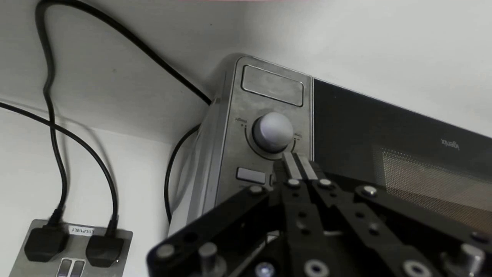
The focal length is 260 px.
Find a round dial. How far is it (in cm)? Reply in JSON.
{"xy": [273, 132], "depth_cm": 20.3}
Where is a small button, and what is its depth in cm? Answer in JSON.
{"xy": [251, 175], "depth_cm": 19.4}
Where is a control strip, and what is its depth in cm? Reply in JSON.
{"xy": [240, 148], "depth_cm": 20.1}
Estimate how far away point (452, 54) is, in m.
0.228
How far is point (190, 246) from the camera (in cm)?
8.6
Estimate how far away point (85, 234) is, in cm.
40.8
